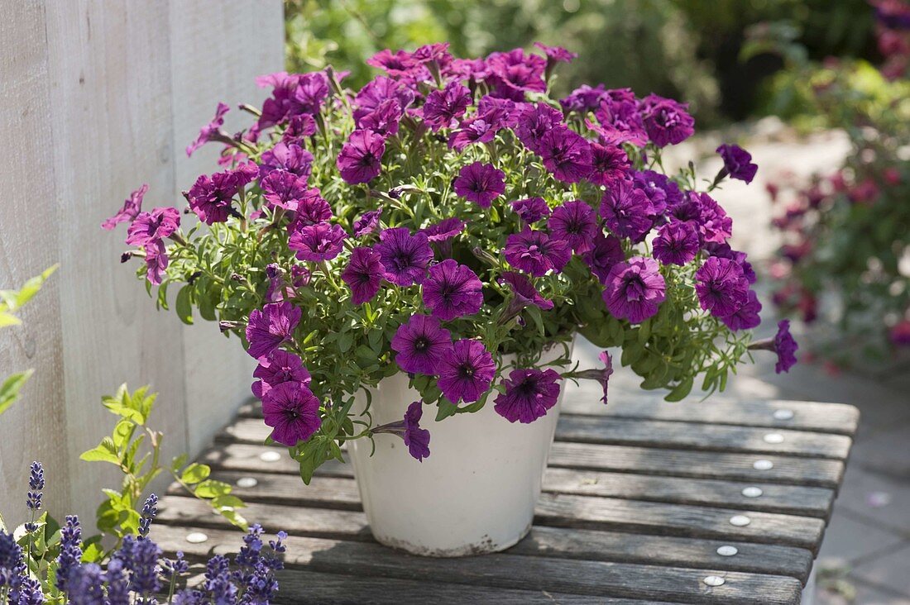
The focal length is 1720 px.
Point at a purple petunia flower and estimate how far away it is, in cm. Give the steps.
Position in the image: (528, 395)
Endpoints: (497, 413), (560, 376)
Size in the image = √((560 - 497)² + (413 - 376)²) = 73 px
Physical size ≈ 5.6 cm
Depth = focal length · physical size / size in the image = 1720 · 5.6 / 73 = 131.9 cm
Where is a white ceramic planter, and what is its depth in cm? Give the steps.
Position in the image: (452, 476)
Endpoints: (357, 483), (543, 469)
Size in the image = √((543 - 357)² + (483 - 469)²) = 187 px
Physical size ≈ 15.8 cm
Depth = focal length · physical size / size in the image = 1720 · 15.8 / 187 = 145.3 cm
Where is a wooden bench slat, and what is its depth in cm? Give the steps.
Position in the image: (534, 541)
Endpoints: (160, 514), (811, 564)
Size in the image = √((811 - 160)² + (564 - 514)²) = 653 px
Physical size ≈ 57.1 cm
Depth = focal length · physical size / size in the image = 1720 · 57.1 / 653 = 150.4 cm
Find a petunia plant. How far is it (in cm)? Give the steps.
Position in the image: (448, 245)
Endpoints: (105, 224), (744, 256)
Size in the image = √((744 - 105)² + (256 - 224)²) = 640 px
Physical size ≈ 51.1 cm
Depth = focal length · physical size / size in the image = 1720 · 51.1 / 640 = 137.3 cm
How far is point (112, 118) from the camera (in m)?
1.514
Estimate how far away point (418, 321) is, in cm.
130.0
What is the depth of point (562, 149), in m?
1.349
